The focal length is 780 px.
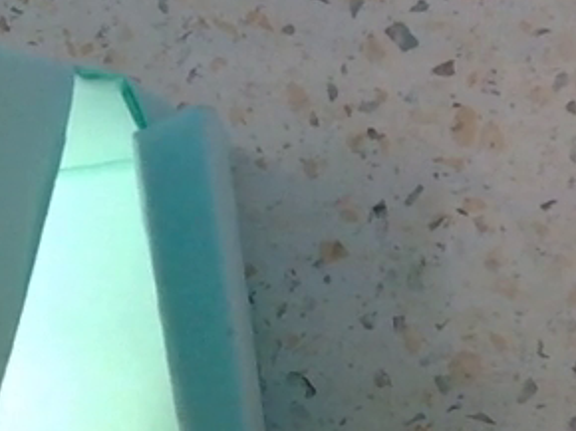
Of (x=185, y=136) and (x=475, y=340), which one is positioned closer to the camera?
(x=185, y=136)

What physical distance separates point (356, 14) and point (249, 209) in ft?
0.106

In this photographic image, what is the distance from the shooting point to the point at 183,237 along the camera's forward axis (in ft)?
0.215

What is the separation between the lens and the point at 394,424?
112 mm

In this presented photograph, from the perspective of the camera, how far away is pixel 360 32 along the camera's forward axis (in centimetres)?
11.3

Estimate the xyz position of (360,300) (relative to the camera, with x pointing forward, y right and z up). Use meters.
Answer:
(0.112, 0.010, -0.012)

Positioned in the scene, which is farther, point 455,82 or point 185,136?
point 455,82

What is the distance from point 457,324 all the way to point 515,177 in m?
0.022

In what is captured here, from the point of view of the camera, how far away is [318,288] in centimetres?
11.3

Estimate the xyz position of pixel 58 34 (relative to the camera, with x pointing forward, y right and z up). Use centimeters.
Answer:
(11.6, -3.5, 2.7)

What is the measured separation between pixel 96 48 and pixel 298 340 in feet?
0.173

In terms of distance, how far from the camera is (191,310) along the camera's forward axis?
0.066 metres

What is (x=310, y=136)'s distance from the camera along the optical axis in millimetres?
113

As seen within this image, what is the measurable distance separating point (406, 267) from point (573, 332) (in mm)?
25

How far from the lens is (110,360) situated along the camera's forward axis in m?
0.111

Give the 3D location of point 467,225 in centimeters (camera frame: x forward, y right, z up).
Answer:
(11.2, 2.5, -0.1)

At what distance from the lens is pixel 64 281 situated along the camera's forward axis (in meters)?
0.111

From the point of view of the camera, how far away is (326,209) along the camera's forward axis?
0.370ft

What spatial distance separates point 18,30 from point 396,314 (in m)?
0.071

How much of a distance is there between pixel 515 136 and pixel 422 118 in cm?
1.3
